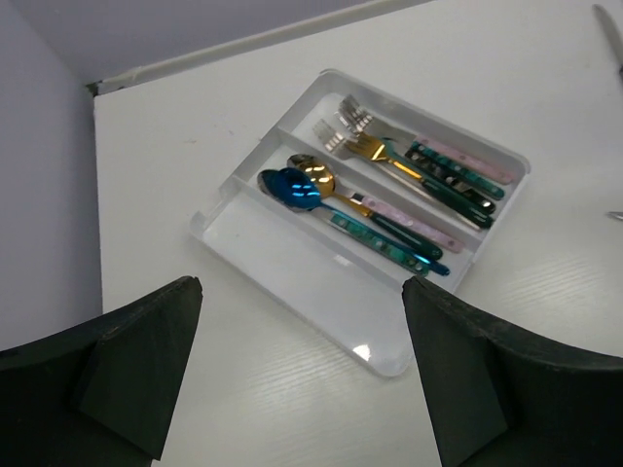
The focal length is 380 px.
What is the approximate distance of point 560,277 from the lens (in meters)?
0.38

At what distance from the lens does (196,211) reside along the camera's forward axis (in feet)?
1.47

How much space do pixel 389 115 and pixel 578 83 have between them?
24.2 centimetres

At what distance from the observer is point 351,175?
1.387 feet

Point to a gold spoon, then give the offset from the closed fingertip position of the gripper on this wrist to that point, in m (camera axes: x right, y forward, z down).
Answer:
(312, 174), offset (0.004, 0.270, -0.087)

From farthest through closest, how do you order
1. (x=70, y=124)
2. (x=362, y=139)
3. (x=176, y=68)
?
(x=176, y=68), (x=70, y=124), (x=362, y=139)

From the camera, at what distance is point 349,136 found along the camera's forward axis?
459 millimetres

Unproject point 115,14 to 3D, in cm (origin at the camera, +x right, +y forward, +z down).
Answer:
(-26.7, 50.5, -30.2)

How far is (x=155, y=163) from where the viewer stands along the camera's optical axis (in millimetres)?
483

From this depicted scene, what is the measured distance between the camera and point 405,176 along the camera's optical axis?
426mm

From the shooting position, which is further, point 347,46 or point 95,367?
point 347,46

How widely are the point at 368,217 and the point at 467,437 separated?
1.100ft

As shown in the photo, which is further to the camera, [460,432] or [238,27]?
[238,27]

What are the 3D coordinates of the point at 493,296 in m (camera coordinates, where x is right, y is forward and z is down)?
(0.177, 0.376, 0.057)

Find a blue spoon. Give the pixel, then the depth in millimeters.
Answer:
(290, 188), 406 millimeters

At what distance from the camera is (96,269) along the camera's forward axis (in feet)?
1.54

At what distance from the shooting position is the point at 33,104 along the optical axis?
44.2cm

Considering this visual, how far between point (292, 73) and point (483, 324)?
19.85 inches

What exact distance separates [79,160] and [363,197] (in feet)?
1.25
